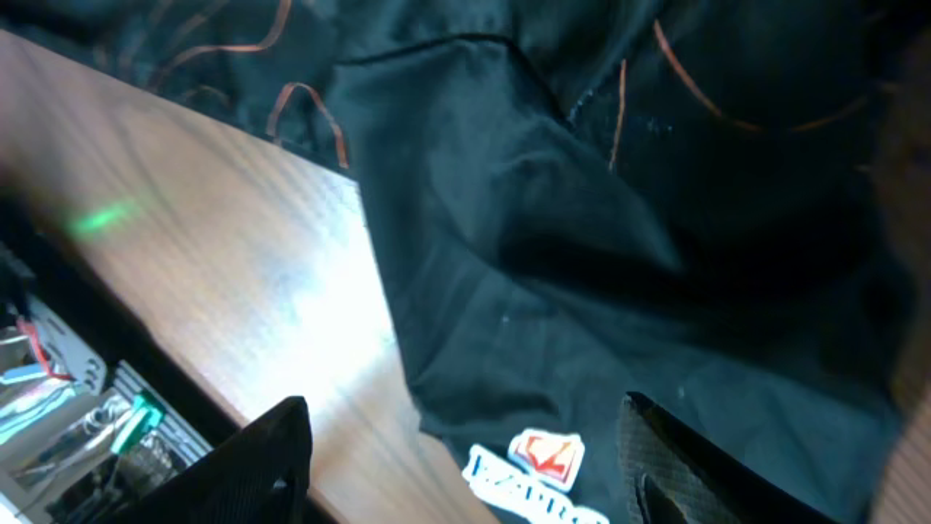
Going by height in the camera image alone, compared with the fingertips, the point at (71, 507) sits lower.
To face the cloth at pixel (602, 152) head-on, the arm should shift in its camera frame up.
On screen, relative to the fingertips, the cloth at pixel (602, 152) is higher.
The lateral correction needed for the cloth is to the right.
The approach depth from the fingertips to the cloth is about 2 in.
